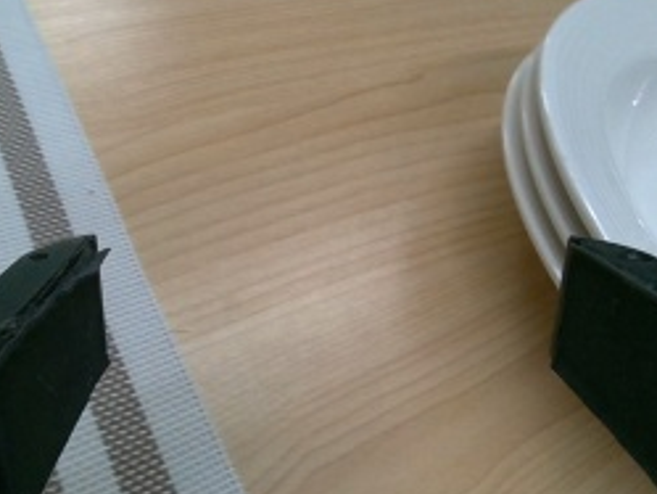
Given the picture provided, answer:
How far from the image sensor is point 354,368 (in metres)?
0.166

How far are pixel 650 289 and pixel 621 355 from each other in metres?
0.010

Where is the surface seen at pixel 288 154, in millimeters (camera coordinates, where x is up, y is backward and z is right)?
(33, -202, -14)

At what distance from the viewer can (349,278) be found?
18.2 centimetres

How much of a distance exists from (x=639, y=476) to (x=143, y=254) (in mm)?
158

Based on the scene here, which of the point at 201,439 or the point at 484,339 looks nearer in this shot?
the point at 201,439

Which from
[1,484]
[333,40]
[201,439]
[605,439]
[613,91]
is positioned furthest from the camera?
[333,40]

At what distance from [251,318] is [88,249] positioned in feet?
0.260

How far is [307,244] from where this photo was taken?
0.184 metres

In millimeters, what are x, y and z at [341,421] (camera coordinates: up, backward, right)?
(-47, -156, 3)

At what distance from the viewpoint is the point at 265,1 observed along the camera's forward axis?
0.813ft

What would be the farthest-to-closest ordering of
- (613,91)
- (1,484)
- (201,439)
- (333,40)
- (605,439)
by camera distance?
(333,40) → (613,91) → (605,439) → (201,439) → (1,484)

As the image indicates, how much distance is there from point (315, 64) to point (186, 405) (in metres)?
0.150

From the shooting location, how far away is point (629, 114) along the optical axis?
0.704ft

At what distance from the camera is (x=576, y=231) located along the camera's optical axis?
154 millimetres

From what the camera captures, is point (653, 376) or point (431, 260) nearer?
point (653, 376)

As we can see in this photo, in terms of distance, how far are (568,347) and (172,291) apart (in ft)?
0.346

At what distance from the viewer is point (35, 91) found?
0.599 ft

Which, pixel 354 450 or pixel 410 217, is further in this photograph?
pixel 410 217

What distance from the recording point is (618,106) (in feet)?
0.675

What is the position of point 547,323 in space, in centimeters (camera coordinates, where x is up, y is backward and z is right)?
(-2.5, -19.7, 7.2)

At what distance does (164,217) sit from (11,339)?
0.110 metres

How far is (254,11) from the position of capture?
0.242 m
